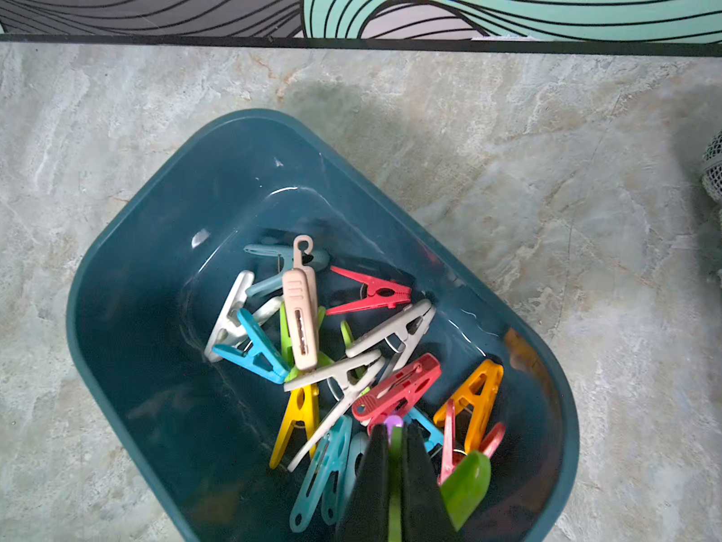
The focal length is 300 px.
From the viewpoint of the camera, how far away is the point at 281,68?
0.831 ft

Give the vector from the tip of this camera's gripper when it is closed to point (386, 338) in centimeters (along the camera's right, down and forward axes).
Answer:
(0.8, -1.1, 9.3)

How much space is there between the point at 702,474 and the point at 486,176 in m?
0.202

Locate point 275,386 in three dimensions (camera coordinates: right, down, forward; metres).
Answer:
(-0.054, 0.070, 0.203)

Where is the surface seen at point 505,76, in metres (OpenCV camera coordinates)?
(0.109, -0.135, 0.217)

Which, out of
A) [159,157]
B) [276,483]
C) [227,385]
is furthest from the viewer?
[159,157]

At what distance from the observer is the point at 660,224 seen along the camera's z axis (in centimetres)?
17.8

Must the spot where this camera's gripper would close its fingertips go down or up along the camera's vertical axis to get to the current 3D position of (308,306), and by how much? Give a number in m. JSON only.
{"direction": "up", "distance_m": 0.030}

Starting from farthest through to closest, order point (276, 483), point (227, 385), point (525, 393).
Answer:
point (227, 385) > point (276, 483) > point (525, 393)

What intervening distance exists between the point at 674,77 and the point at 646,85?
0.066 ft

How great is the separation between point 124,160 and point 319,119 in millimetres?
163

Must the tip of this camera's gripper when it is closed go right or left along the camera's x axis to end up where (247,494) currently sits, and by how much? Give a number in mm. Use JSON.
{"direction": "left", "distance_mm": 69}

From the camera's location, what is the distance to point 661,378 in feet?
0.541

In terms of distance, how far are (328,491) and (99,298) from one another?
167 mm

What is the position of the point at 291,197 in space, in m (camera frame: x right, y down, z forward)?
(-0.048, -0.049, 0.222)

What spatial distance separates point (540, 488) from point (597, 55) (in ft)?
0.881

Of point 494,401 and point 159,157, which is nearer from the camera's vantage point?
point 494,401

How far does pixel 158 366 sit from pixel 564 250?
0.262 meters

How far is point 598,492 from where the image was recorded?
162 millimetres

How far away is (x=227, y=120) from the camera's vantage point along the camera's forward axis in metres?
0.179

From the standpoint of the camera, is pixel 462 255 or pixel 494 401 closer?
pixel 494 401

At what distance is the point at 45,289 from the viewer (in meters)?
0.251

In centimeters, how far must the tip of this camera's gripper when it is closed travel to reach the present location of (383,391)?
7.5

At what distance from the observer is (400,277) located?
198mm

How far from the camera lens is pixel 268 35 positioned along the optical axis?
268mm

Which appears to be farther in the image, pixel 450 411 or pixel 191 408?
pixel 191 408

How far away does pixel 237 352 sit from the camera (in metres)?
0.196
